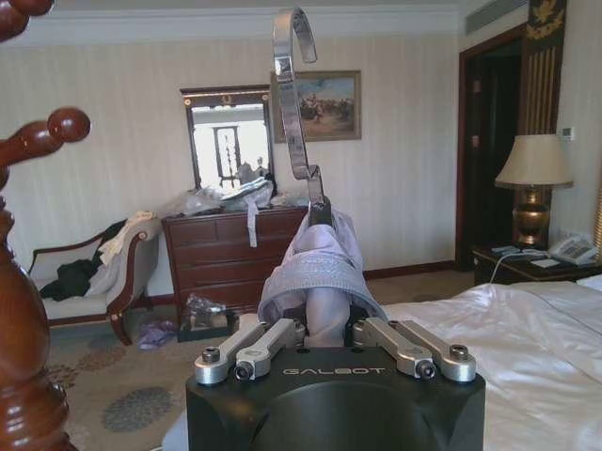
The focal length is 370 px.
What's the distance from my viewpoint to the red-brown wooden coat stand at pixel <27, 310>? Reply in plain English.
0.38 metres or so.
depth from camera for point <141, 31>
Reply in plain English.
3.06 metres or so.
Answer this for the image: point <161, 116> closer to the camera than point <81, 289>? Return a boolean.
false
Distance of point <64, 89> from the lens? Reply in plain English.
Looks like 3.06 metres.
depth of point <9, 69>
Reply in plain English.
The camera is 2.96 metres from point <9, 69>.
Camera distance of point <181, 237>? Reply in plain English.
Close to 2.96 metres.
